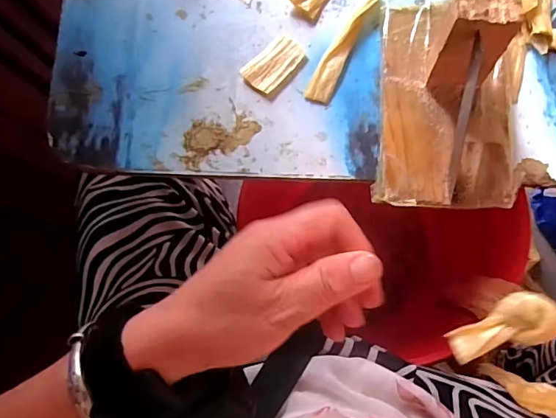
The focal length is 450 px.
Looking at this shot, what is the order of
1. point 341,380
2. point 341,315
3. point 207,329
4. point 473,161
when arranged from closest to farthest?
point 207,329 < point 341,315 < point 473,161 < point 341,380

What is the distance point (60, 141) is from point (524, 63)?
340 millimetres

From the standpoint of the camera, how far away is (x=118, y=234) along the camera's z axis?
40.8cm

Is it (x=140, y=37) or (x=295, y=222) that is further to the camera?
(x=140, y=37)

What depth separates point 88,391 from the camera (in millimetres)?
224

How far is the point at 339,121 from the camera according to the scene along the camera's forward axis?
320mm

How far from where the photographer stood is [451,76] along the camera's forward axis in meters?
0.27

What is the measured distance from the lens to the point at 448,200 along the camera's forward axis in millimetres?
290

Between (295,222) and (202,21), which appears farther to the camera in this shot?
(202,21)

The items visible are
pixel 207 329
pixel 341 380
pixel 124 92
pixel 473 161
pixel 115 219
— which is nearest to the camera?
pixel 207 329

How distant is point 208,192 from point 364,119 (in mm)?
193

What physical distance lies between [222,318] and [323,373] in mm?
184

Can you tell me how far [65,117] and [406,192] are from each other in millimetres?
244

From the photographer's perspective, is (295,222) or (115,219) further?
(115,219)

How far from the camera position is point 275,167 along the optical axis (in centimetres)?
31.8

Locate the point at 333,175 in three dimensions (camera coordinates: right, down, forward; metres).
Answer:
(0.039, -0.024, 0.316)

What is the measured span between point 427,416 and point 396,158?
214mm

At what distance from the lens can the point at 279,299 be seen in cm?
21.9

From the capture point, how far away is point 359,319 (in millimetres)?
258

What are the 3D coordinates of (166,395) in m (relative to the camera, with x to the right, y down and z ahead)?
(-0.055, 0.093, 0.234)

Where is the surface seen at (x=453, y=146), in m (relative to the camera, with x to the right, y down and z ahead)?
(0.117, -0.042, 0.293)

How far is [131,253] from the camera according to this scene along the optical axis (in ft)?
1.32

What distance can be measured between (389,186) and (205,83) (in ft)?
0.50
